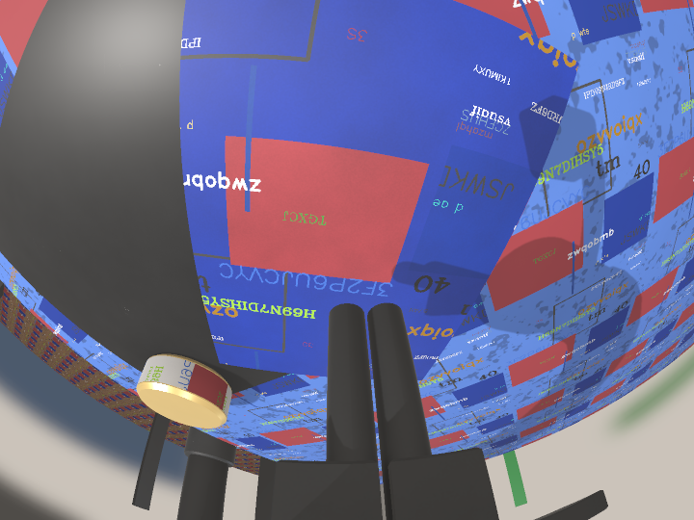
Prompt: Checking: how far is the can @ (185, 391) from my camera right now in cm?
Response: 18.6 cm

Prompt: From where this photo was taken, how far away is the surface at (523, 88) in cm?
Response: 8.8 cm

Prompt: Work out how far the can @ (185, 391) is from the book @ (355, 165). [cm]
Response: 19.8 cm

